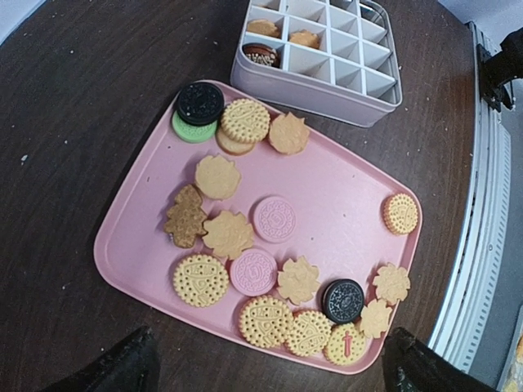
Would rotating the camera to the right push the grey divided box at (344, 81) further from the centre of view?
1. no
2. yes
1.
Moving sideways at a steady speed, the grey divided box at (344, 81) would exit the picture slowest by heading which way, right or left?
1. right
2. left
2.
